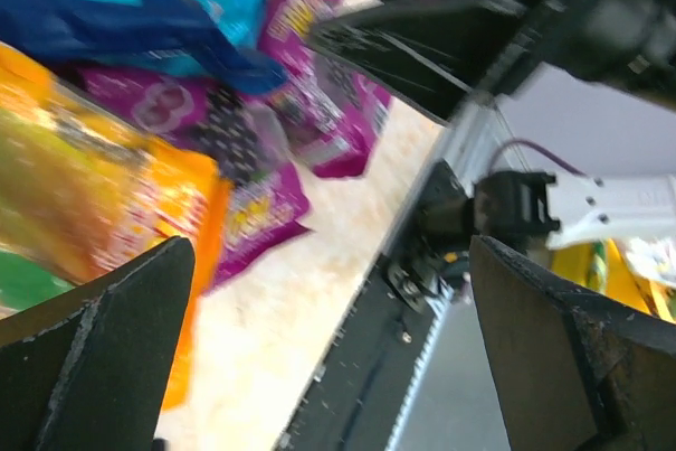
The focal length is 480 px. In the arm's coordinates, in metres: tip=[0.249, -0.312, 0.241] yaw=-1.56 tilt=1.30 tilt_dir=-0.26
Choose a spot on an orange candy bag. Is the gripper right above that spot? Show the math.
Orange candy bag: pixel (13, 193)
Where the gripper would land: (85, 295)
Offset right in the image ≈ -0.070 m
Offset up in the image ≈ 0.026 m
Image right, in the arm's axes = (cos(yaw), sin(yaw)) = (cos(-1.56), sin(-1.56)) = (0.011, -1.000)
Image up, in the arm's axes = (-sin(yaw), cos(yaw)) = (1.000, 0.011)
Move = offset right × image right + offset up × image up = -0.070 × (0.011, -1.000) + 0.026 × (1.000, 0.011) = (0.025, 0.070) m
Target = tip + move = (0.249, -0.312) + (0.025, 0.070) = (0.274, -0.242) m
Length of the move = √(0.025² + 0.070²) = 0.074 m
Lined up (within 0.02 m)? 0.074 ≥ 0.02, so no
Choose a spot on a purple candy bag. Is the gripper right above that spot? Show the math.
Purple candy bag: pixel (326, 103)
Where the gripper would land: (85, 295)
Offset right in the image ≈ 0.144 m
Offset up in the image ≈ 0.160 m
Image right, in the arm's axes = (cos(yaw), sin(yaw)) = (cos(-1.56), sin(-1.56)) = (0.011, -1.000)
Image up, in the arm's axes = (-sin(yaw), cos(yaw)) = (1.000, 0.011)
Move = offset right × image right + offset up × image up = 0.144 × (0.011, -1.000) + 0.160 × (1.000, 0.011) = (0.162, -0.142) m
Target = tip + move = (0.249, -0.312) + (0.162, -0.142) = (0.411, -0.454) m
Length of the move = √(0.162² + (-0.142)²) = 0.215 m
Lined up (within 0.02 m)? 0.215 ≥ 0.02, so no
